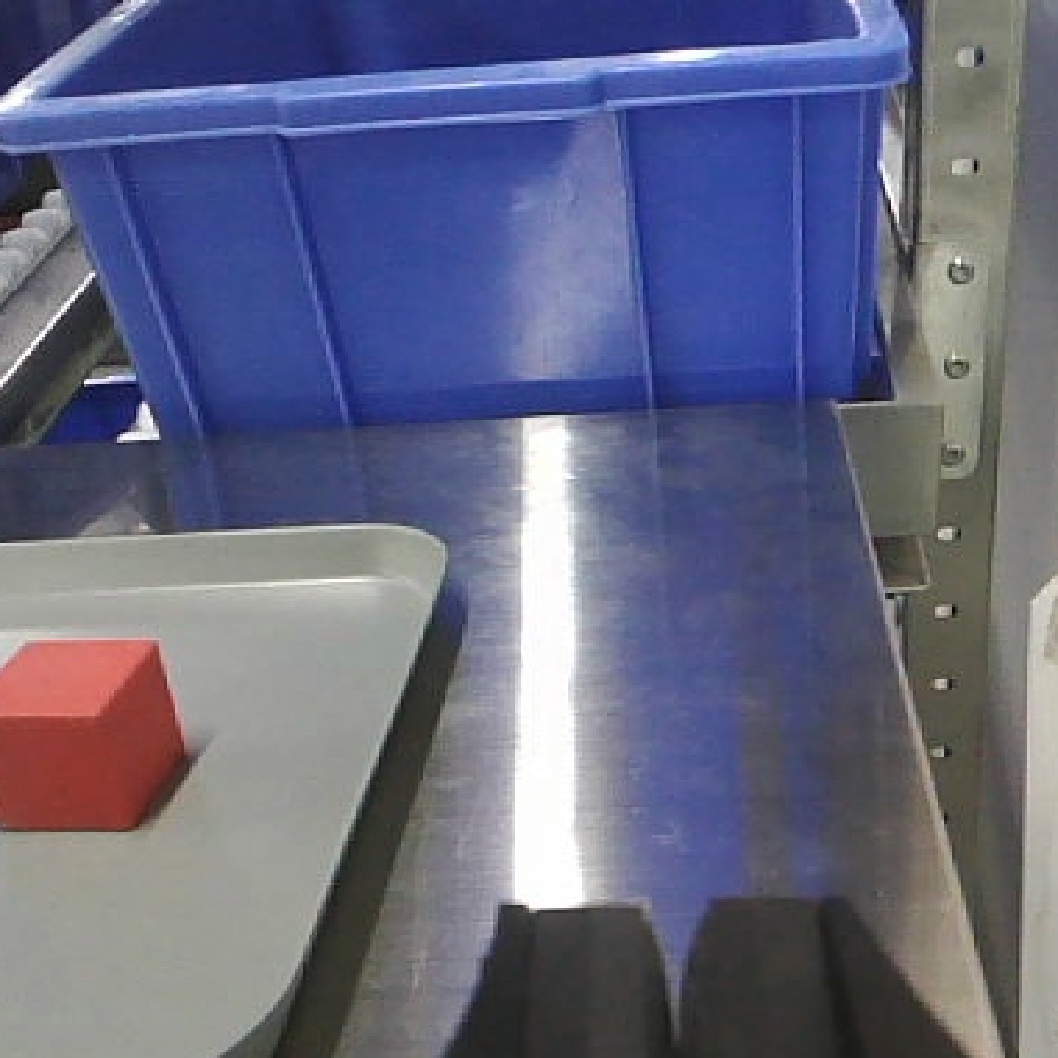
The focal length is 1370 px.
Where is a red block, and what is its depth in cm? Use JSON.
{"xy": [76, 739], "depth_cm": 33.6}
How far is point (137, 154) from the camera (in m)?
0.53
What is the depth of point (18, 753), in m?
0.34
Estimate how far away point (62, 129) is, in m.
0.52
